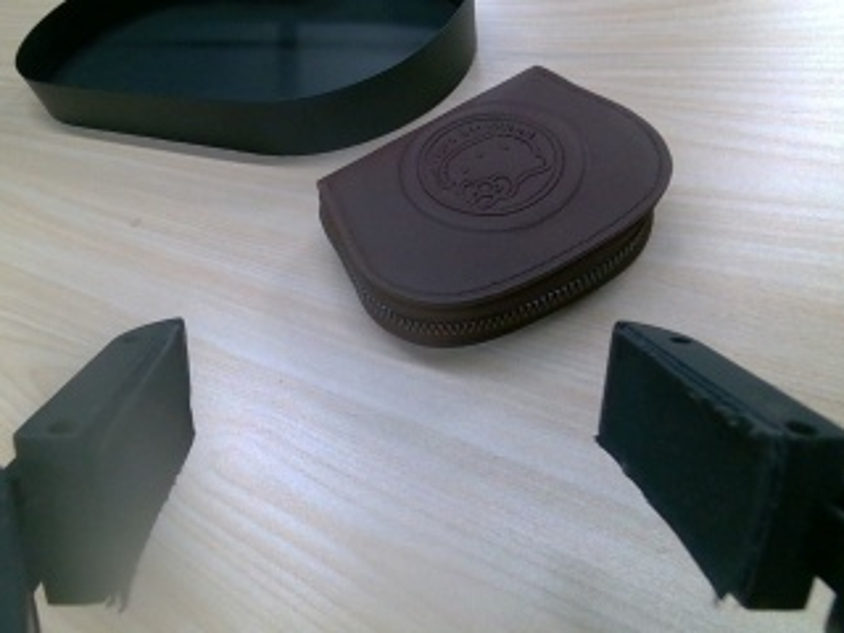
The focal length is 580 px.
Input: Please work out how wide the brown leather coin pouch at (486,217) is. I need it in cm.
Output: 10.7 cm
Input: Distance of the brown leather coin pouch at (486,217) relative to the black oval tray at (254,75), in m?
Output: 0.202 m
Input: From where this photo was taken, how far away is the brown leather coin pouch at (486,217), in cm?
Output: 17.9 cm
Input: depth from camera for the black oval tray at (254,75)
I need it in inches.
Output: 12.7 in
